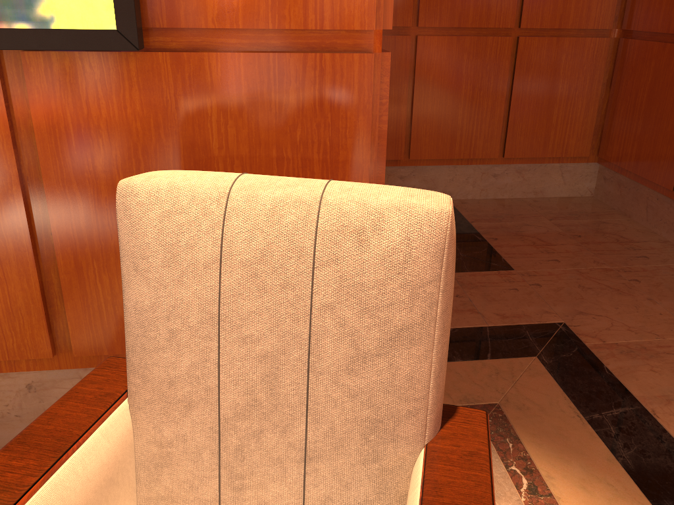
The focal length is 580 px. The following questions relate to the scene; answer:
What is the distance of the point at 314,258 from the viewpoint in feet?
2.83

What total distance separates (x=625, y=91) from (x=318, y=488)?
3.41 meters

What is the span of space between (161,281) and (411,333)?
40cm

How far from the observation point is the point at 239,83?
1296mm

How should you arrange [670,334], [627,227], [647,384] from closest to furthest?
1. [647,384]
2. [670,334]
3. [627,227]

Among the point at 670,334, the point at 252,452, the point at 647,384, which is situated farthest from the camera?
the point at 670,334

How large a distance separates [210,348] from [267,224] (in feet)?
0.73

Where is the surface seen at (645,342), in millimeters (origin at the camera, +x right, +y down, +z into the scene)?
(1211, 444, 2291)

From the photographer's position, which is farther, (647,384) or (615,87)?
(615,87)

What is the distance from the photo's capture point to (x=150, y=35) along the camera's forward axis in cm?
126

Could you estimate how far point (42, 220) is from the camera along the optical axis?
137 centimetres

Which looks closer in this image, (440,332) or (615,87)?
(440,332)

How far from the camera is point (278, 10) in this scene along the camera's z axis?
1250 mm

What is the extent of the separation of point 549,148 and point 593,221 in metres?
0.57

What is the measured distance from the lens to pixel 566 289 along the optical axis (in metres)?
2.70

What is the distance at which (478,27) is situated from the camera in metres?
3.49

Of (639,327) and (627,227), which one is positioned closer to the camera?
(639,327)

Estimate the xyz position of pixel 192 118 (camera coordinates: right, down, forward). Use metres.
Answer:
(-0.32, -0.25, 1.31)

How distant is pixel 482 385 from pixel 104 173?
4.62 ft

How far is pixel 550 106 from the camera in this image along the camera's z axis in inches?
146

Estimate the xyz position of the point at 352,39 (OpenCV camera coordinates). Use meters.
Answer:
(0.03, -0.43, 1.31)

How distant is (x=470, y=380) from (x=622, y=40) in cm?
261

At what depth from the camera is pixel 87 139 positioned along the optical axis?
51.1 inches
